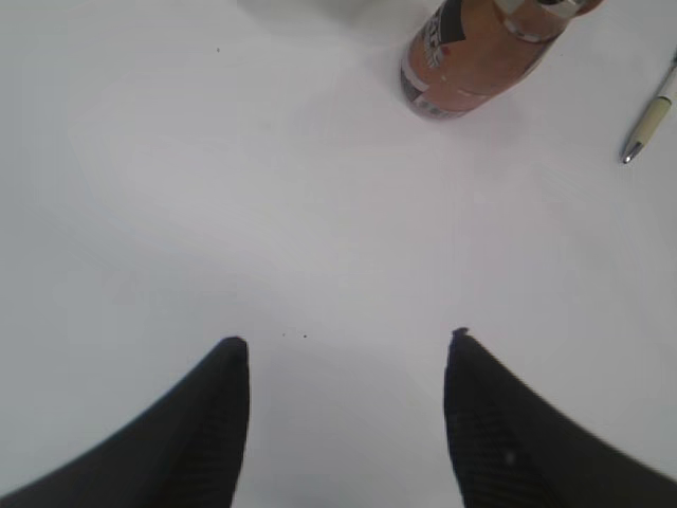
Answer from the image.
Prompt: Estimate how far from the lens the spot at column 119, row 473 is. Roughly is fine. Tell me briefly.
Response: About 7 cm from the camera.

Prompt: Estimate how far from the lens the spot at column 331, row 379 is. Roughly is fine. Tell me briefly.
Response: About 31 cm from the camera.

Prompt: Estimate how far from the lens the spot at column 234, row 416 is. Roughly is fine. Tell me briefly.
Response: About 10 cm from the camera.

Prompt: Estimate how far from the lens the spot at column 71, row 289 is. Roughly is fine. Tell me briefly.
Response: About 28 cm from the camera.

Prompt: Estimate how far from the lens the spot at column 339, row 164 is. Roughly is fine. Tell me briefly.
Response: About 32 cm from the camera.

